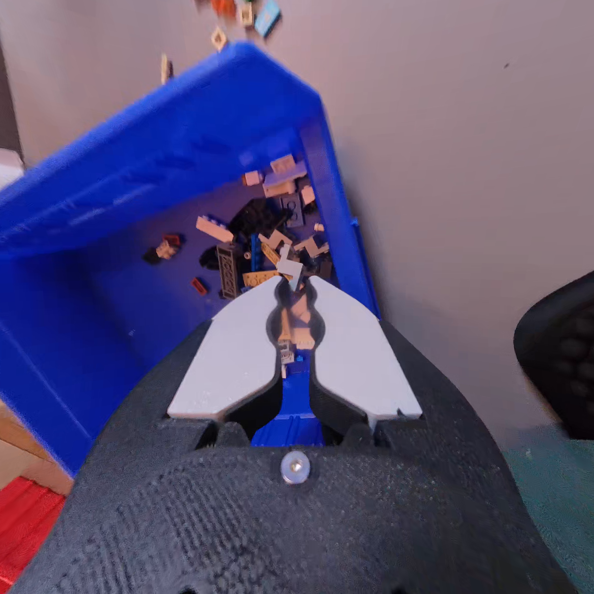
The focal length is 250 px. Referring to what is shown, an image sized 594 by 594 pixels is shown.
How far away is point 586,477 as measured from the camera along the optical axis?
0.221 m

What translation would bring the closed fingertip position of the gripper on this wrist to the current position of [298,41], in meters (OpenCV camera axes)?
(0.001, -0.147, 0.008)

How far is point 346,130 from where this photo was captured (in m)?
0.164

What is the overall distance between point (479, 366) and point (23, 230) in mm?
349

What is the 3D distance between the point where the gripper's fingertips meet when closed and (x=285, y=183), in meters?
0.079

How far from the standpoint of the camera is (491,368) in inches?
8.03

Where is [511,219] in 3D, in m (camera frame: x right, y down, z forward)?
(0.139, -0.051, 0.162)

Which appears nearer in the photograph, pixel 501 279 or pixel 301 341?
pixel 501 279

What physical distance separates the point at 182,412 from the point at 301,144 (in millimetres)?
132

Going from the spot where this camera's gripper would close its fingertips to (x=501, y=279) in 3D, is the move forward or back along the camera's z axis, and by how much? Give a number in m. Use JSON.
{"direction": "forward", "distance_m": 0.033}

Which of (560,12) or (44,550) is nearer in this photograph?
(44,550)

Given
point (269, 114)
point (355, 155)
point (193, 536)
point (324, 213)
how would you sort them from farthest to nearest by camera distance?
point (355, 155), point (324, 213), point (269, 114), point (193, 536)

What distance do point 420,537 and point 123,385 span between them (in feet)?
1.068

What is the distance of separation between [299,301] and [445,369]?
0.138 metres

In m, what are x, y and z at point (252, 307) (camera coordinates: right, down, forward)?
(-0.018, 0.004, 0.102)

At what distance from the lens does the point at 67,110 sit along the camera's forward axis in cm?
20.2

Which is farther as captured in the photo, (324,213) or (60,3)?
(60,3)

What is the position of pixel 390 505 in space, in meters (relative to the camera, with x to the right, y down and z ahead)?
(0.017, 0.037, 0.045)

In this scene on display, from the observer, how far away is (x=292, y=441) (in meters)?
0.186

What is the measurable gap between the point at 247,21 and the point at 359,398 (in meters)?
0.215

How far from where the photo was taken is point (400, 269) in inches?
7.50

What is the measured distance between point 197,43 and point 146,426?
0.226 meters

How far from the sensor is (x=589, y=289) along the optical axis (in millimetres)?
156

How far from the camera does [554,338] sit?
16.7cm

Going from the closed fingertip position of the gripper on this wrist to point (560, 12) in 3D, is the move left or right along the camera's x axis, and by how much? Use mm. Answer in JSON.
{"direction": "right", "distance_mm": 132}

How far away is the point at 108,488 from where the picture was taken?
0.050 metres

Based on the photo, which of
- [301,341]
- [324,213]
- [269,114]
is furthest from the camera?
[301,341]
